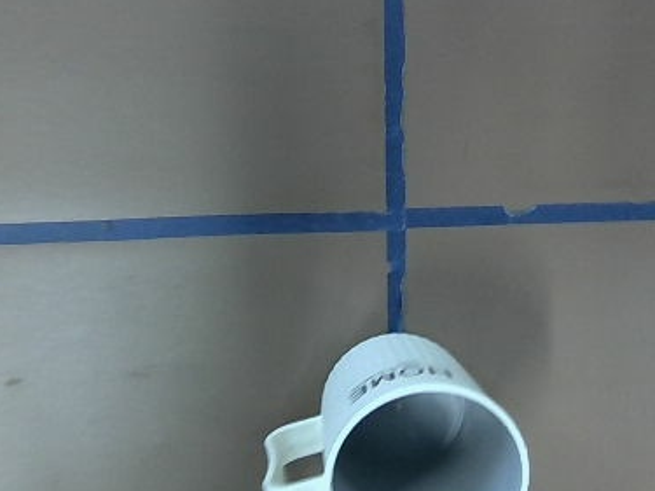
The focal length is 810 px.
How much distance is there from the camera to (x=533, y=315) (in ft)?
1.36

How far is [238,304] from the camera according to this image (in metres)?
0.41

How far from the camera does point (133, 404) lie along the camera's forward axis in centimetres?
40.9

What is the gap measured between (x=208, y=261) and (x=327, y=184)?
0.228 feet

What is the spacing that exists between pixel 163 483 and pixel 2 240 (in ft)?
0.48

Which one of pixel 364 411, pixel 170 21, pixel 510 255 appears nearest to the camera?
pixel 364 411

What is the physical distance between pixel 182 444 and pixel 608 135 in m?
0.27

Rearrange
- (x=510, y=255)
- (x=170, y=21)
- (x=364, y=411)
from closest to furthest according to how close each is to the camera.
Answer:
(x=364, y=411) → (x=170, y=21) → (x=510, y=255)

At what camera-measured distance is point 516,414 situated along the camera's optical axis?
422 millimetres

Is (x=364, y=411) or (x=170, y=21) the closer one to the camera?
(x=364, y=411)

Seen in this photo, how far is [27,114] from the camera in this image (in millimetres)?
386

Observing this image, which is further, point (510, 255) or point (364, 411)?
point (510, 255)

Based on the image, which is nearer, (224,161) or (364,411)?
(364,411)

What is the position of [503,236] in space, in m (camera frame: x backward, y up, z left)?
(-0.407, 0.004, -0.089)

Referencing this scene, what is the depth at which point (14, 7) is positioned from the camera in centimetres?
37.9

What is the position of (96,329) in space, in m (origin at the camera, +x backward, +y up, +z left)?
(-0.402, -0.042, 0.113)

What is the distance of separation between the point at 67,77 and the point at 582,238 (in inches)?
10.33

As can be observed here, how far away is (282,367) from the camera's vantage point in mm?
411

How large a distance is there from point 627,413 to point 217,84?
0.892ft

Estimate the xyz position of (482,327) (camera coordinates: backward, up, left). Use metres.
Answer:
(-0.414, -0.042, -0.080)

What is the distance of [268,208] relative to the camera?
39.9cm

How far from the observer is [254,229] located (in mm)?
400

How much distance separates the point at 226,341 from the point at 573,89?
0.21 metres
